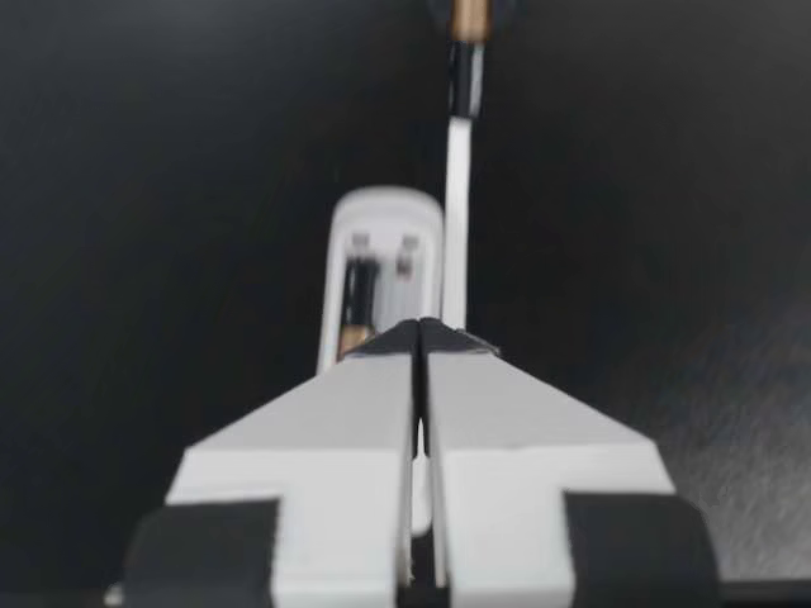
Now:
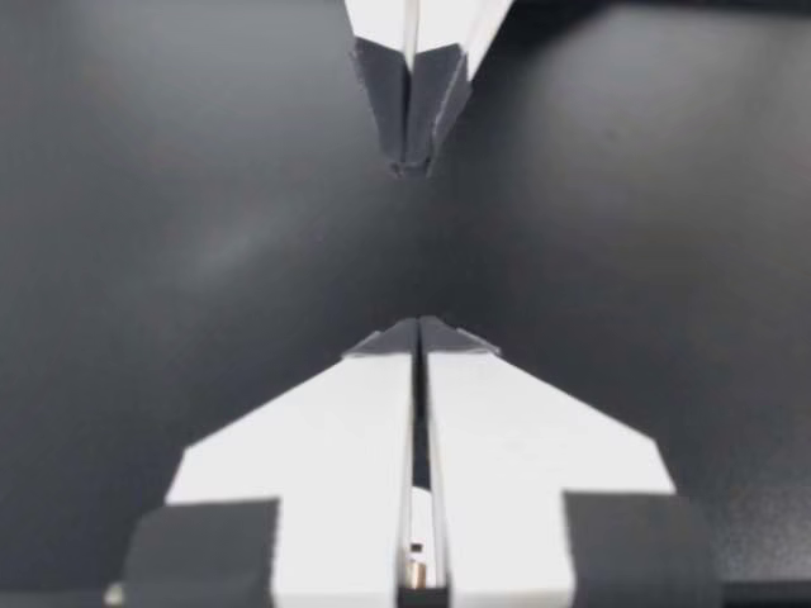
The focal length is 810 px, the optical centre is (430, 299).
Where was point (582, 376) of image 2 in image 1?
[576, 98]
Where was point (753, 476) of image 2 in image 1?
[744, 188]
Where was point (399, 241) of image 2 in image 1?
out of view
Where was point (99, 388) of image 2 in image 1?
[88, 111]
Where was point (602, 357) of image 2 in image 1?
[597, 80]
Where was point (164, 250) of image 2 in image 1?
out of view
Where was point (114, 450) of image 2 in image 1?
[107, 168]
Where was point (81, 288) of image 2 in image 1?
[63, 19]
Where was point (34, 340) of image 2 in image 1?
[19, 68]
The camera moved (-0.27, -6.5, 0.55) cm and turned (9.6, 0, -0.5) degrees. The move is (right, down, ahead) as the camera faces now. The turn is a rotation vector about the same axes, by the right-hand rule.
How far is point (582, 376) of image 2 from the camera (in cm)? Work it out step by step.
Match in image 1: (576, 98)
Lens distortion: small
Without the rotation = (576, 98) rotated by (-9.6, 0, 0.5) degrees = (573, 239)
Disparity in y = 239 − 376 = -137 px
Pixels from centre = 239 − 299 = -60 px
Depth = (focal length × move down − pixels from centre × move ahead) ÷ disparity = (810 × (-6.5) − (-60) × 0.55) ÷ (-137) = (-5265 − (-33)) ÷ (-137) = -5232 ÷ (-137) = 38.2 cm
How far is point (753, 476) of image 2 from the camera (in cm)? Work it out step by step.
Match in image 1: (744, 188)
Lens distortion: small
Without the rotation = (744, 188) rotated by (-9.6, 0, 0.5) degrees = (742, 327)
Disparity in y = 327 − 476 = -149 px
Pixels from centre = 327 − 299 = 28 px
Depth = (focal length × move down − pixels from centre × move ahead) ÷ disparity = (810 × (-6.5) − 28 × 0.55) ÷ (-149) = (-5265 − 15.4) ÷ (-149) = -5280.4 ÷ (-149) = 35.4 cm
